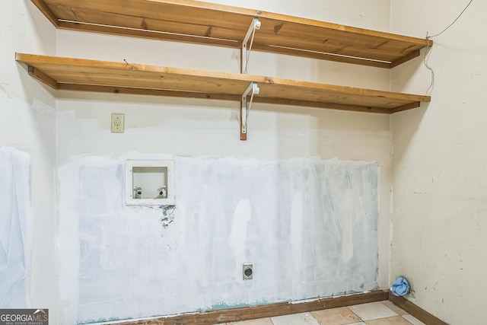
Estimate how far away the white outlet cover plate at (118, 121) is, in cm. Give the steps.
Edge pixels: (117, 113), (117, 133)
True span ≈ 11.9 cm
Span in the image = 133 − 113 = 20 px
Focal length ≈ 240 px
Distance = focal length × true span ÷ span in the image = 240 × 11.9 ÷ 20 = 142.8 cm
